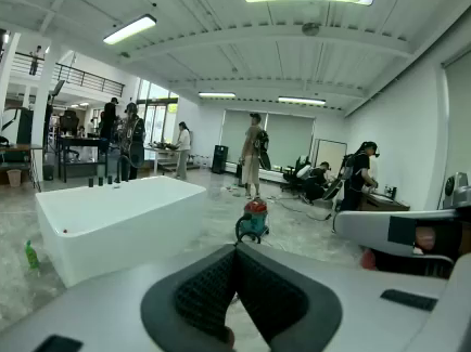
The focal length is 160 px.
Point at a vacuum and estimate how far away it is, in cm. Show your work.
Location: (253, 219)
Edges: (238, 220), (266, 220)
Apparent size = 266 - 238 = 28 px
Actual size ~ 37.3 cm
Depth = focal length * actual size / apparent size = 160 * 37.3 / 28 = 213.1 cm
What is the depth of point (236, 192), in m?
3.977
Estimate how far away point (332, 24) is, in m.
1.676
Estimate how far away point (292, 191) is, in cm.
461.2
